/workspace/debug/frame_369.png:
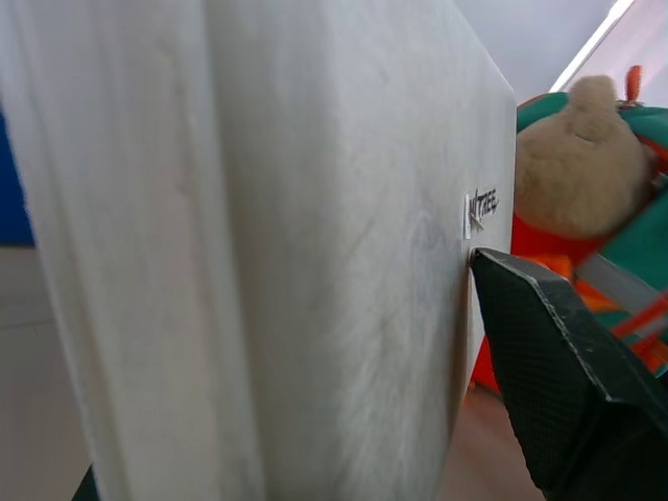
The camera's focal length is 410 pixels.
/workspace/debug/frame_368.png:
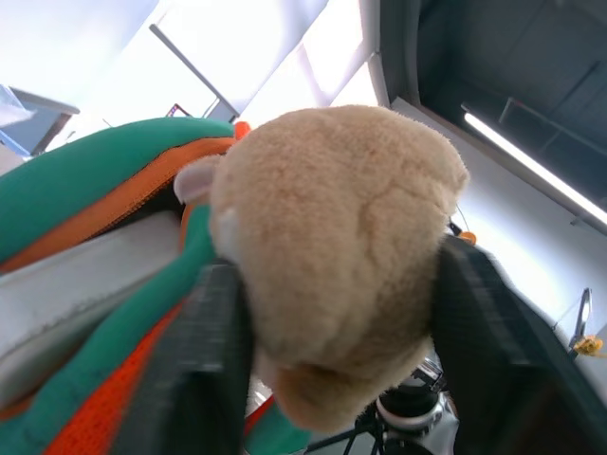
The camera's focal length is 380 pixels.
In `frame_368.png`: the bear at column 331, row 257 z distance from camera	7 cm
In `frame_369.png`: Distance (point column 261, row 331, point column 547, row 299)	5 cm
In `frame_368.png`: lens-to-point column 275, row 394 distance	10 cm
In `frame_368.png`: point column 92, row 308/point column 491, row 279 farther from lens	point column 92, row 308
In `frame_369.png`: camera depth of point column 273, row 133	5 cm
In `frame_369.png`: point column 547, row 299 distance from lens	7 cm
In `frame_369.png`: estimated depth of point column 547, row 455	6 cm
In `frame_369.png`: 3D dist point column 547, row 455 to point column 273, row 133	6 cm
